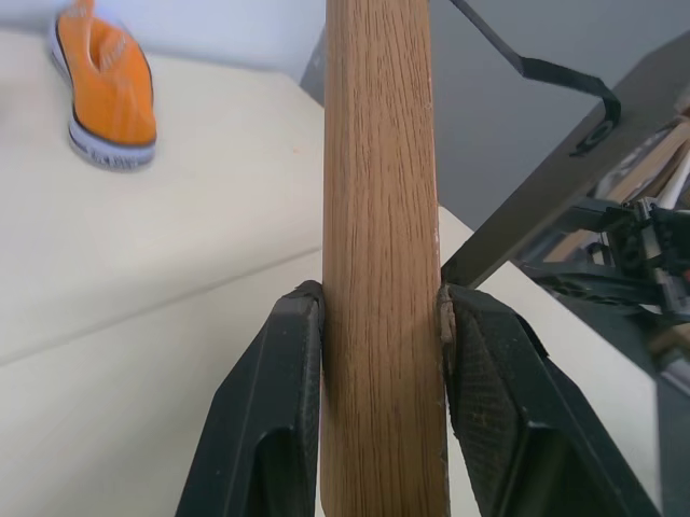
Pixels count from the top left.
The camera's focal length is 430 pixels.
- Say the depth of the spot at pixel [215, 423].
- Estimated at 6.3 centimetres.
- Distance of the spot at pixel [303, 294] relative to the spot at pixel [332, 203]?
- Roughly 2.4 centimetres.
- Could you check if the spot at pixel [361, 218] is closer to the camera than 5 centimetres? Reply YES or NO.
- NO
